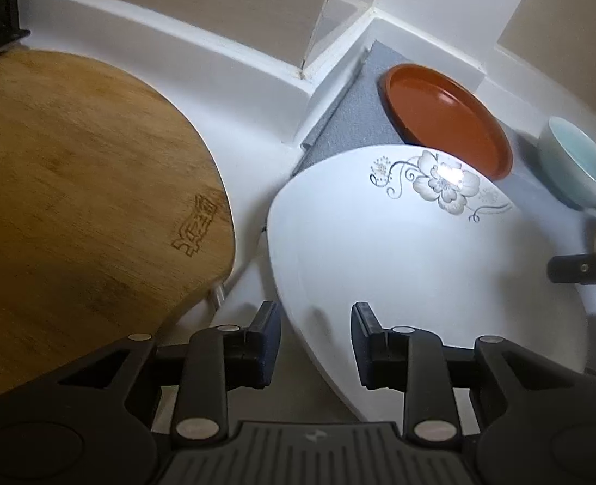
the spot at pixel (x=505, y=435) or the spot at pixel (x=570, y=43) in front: spot at pixel (x=505, y=435)
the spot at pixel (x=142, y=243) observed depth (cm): 19
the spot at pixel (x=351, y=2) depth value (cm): 28
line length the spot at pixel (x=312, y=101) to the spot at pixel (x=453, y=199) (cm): 13
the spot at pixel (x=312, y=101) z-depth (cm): 27
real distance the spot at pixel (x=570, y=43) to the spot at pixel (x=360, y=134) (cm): 43
